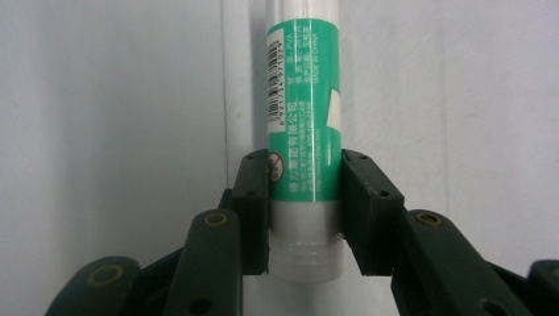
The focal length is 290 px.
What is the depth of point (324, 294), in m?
0.132
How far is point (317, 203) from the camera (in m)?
0.084
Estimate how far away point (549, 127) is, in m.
0.135
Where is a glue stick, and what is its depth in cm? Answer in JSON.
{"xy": [303, 65], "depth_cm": 8.4}
